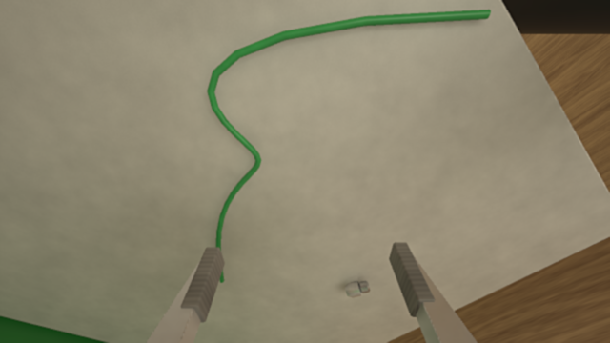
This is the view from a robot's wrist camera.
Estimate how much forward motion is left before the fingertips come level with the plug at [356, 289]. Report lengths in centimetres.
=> That'd be 10.8 centimetres.
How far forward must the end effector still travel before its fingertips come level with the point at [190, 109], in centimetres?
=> 12.5 centimetres ahead.
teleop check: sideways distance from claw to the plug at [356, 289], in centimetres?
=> 7.5 centimetres right, roughly.
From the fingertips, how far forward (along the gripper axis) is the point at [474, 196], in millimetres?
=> Around 128 millimetres forward.
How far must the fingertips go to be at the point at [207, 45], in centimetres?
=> Around 16.8 centimetres to the point at [207, 45].
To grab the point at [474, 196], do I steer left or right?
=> Right, no doubt.
